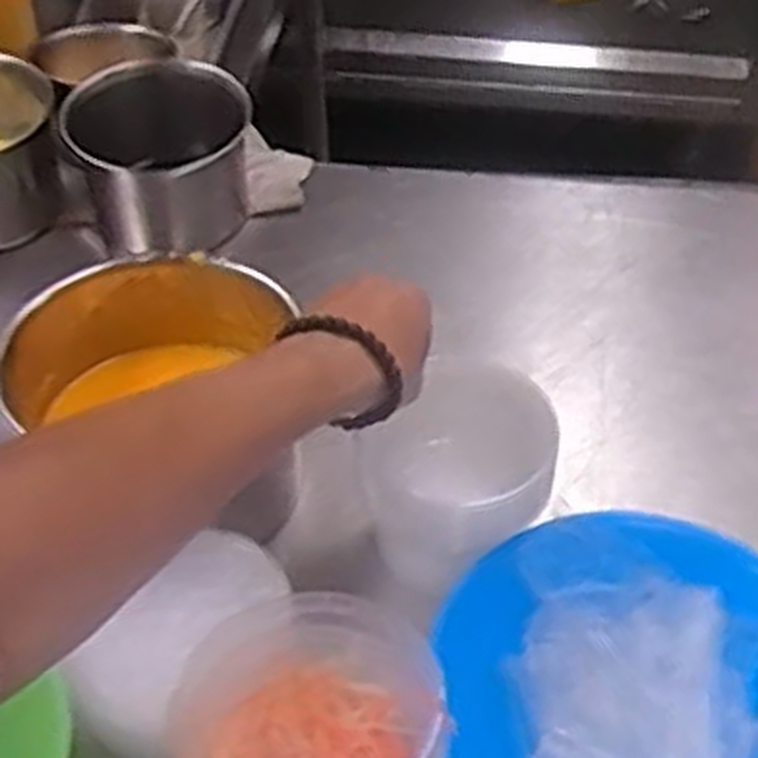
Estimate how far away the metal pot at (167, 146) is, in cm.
94.8
